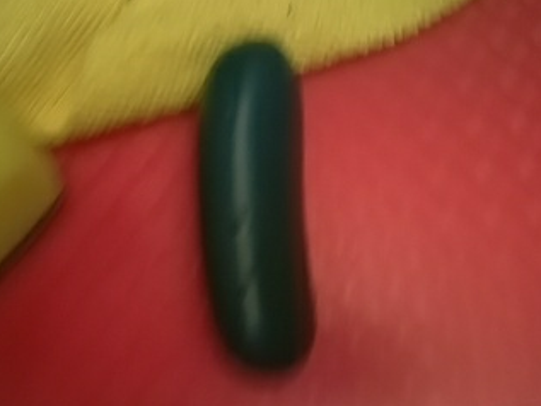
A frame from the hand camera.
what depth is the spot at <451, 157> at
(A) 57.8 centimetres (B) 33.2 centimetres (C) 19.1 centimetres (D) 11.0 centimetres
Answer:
(C) 19.1 centimetres
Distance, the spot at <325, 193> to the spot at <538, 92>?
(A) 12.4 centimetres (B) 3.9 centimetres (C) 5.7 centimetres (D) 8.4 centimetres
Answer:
(D) 8.4 centimetres
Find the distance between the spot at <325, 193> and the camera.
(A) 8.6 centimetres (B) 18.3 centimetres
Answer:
(B) 18.3 centimetres
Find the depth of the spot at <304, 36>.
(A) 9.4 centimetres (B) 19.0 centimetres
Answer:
(B) 19.0 centimetres
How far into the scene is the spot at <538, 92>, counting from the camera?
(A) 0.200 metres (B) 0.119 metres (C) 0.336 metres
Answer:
(A) 0.200 metres
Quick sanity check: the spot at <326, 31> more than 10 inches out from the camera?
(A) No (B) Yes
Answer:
(A) No
